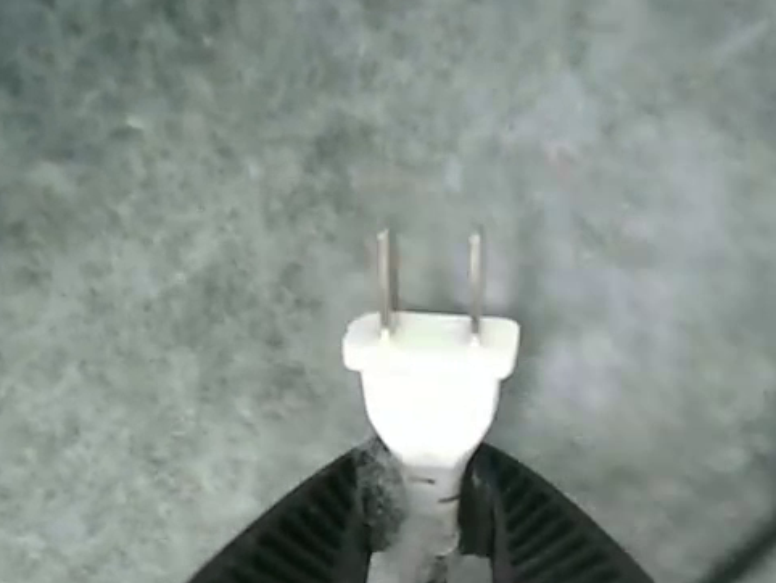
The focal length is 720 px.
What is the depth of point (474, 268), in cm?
11.3
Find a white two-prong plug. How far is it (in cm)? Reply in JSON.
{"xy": [432, 369], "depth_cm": 10.3}
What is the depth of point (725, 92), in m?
0.108
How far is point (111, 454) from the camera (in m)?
0.122
